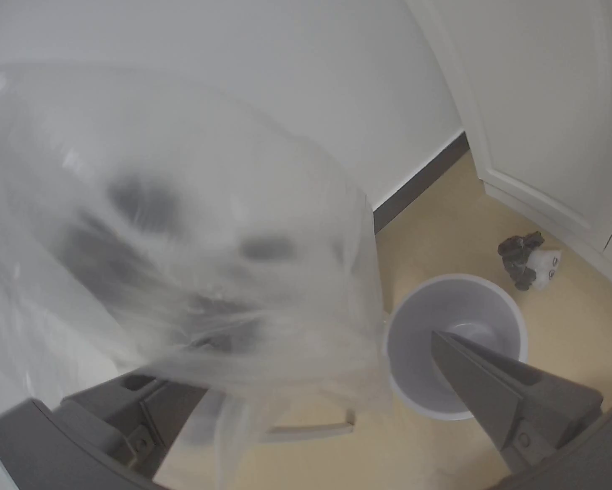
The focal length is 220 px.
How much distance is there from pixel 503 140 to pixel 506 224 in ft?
0.880

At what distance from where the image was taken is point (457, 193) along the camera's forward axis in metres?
0.628

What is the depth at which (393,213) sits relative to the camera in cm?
77.2

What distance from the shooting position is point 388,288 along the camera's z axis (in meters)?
0.655

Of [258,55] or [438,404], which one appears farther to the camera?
[258,55]

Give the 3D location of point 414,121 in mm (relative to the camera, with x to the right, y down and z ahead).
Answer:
(345, -393, 577)

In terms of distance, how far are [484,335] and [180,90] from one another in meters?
0.937

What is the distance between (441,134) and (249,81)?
2.113 ft

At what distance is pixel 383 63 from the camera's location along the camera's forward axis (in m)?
0.459

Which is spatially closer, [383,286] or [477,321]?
[477,321]

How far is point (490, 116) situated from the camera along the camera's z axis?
0.296 meters

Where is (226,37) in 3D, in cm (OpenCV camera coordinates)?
(-20.3, -48.1, 36.9)

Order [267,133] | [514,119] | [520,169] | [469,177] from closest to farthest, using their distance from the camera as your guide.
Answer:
[514,119] → [520,169] → [267,133] → [469,177]

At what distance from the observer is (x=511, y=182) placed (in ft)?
1.228

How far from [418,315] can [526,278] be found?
0.868 feet

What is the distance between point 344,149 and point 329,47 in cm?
28.7

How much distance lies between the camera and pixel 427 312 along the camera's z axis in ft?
1.274

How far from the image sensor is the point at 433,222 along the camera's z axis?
65.0cm

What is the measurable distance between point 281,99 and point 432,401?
2.363ft

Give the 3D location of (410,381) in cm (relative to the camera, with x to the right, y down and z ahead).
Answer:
(18.0, 24.8, 32.6)

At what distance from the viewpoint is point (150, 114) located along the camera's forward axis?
16.97 inches

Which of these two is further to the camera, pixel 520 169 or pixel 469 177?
pixel 469 177

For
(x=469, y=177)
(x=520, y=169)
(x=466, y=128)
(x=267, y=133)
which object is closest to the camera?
(x=520, y=169)
